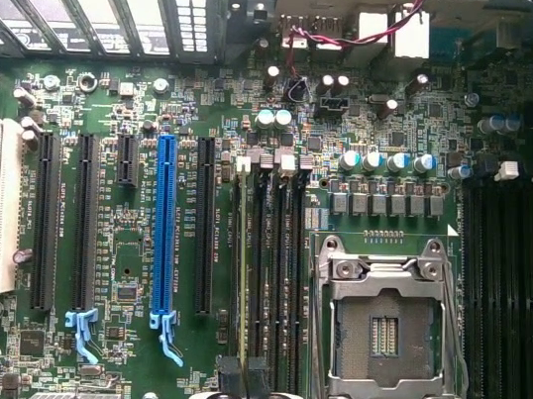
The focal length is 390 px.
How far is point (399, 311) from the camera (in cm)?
20.6
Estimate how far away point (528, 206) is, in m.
0.212
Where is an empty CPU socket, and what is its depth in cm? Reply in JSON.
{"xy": [386, 325], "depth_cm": 20.6}
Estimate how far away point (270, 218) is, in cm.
20.8
